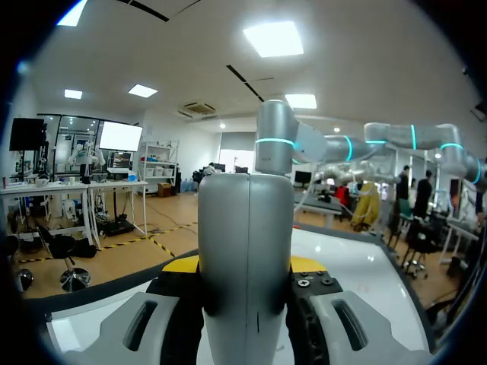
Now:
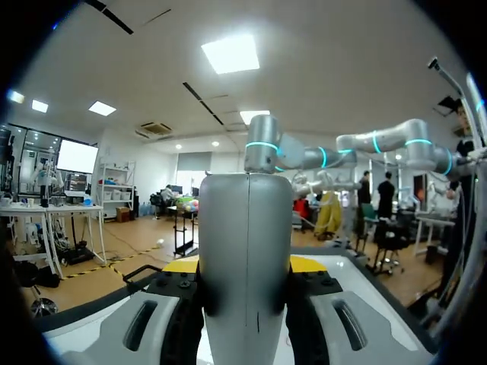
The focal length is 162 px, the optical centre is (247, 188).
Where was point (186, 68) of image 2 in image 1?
[228, 52]
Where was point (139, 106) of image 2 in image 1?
[182, 88]
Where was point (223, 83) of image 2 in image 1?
[267, 66]
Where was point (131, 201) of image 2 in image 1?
[173, 177]
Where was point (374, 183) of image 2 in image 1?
[414, 179]
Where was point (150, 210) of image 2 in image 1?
[192, 186]
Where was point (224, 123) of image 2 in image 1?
hidden
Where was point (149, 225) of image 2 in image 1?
[190, 200]
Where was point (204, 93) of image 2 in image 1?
[248, 76]
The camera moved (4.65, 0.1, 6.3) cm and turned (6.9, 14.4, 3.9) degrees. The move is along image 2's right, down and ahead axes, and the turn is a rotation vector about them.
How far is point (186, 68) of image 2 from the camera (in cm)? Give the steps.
Same point in image 1: (228, 52)
Lens distortion: too large to triangulate
Depth ~ 163.2 cm
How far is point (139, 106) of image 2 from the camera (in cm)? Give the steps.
Same point in image 1: (182, 88)
Lens distortion: too large to triangulate
Depth ~ 240.4 cm
